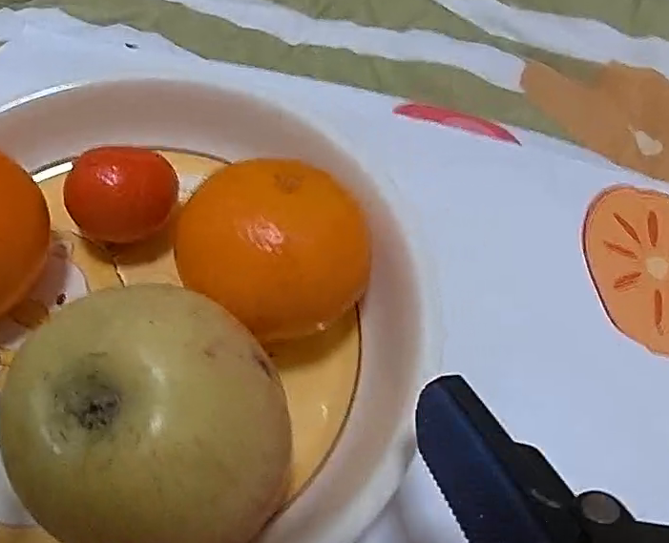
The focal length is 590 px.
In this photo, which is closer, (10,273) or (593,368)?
(10,273)

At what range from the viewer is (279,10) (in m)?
0.613

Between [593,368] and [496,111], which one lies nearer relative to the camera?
[593,368]

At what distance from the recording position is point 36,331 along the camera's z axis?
0.389ft

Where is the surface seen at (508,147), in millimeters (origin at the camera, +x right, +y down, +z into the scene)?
(83, -54, 261)

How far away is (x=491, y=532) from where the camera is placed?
92mm

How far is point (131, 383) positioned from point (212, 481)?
2.6 cm

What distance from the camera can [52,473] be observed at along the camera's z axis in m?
0.105

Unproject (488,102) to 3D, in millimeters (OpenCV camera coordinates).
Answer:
(152, -152, 527)

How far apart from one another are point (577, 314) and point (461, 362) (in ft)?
0.176

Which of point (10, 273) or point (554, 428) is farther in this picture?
point (554, 428)

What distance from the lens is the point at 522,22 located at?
615 millimetres

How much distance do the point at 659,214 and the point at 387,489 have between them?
191 mm

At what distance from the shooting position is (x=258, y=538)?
13.8 cm

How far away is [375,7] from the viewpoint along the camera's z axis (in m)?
0.618

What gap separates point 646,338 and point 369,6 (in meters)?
0.528

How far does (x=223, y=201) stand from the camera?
15.8 cm
